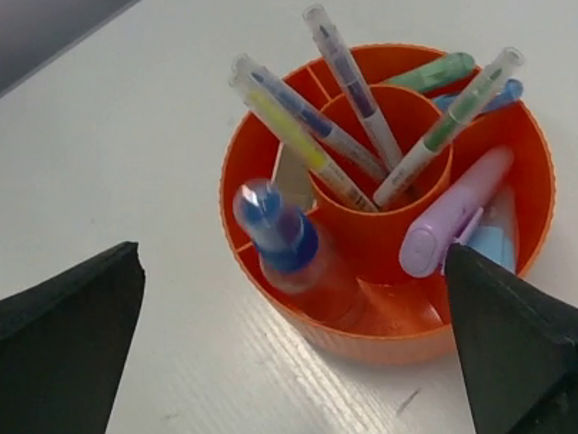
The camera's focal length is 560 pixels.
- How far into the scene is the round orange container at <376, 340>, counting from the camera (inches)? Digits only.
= 8.5
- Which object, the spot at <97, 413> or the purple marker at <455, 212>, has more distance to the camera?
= purple marker at <455, 212>
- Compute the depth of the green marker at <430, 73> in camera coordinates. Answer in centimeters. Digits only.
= 25.1
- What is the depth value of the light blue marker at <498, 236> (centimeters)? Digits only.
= 22.0
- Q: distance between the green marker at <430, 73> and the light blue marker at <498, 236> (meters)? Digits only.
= 0.082
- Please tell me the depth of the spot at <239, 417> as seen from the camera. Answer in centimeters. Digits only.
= 31.1
